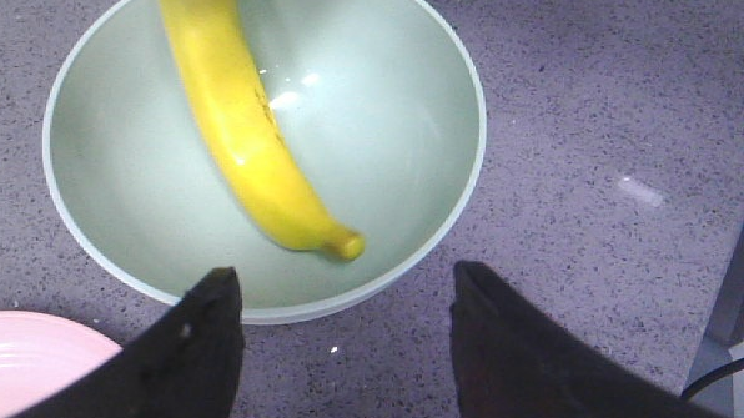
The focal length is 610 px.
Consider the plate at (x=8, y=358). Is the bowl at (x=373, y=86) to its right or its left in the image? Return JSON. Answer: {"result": "right"}
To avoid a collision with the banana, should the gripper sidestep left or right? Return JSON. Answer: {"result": "right"}
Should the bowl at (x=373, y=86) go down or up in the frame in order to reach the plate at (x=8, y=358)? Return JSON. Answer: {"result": "down"}
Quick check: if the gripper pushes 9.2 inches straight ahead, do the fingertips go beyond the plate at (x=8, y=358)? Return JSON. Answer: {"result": true}
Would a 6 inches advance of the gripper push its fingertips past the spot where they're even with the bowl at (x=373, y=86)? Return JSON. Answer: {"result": false}
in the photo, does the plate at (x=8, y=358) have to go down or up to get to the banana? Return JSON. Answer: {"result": "up"}
